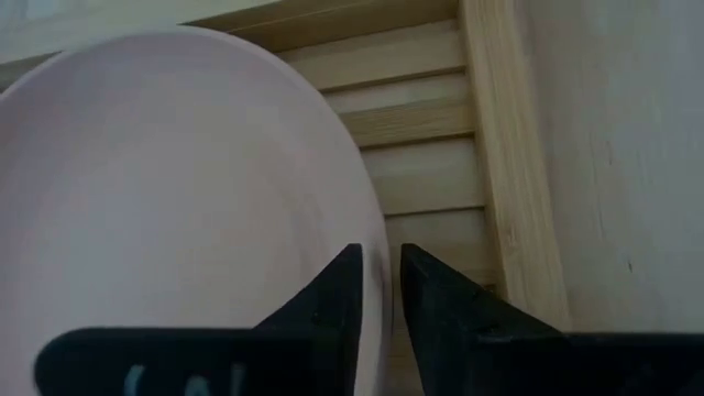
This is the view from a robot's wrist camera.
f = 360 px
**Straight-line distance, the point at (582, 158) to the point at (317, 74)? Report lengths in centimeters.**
10.4 centimeters

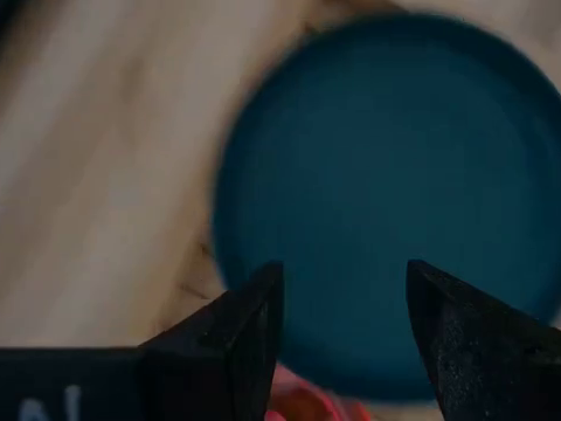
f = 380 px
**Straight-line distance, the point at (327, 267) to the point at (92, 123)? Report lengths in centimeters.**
16.0 centimeters

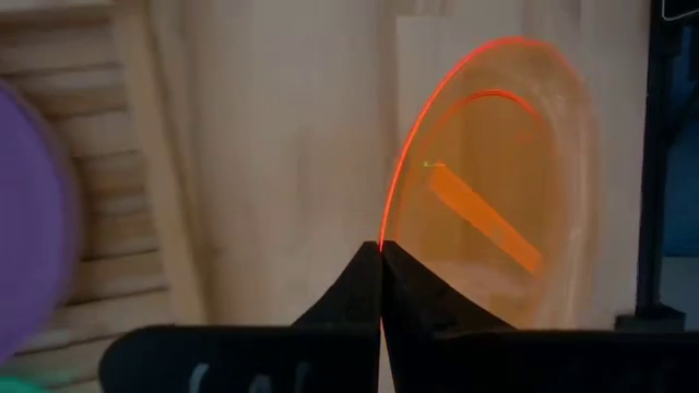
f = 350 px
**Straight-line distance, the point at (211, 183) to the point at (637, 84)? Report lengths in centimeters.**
32.7 centimeters

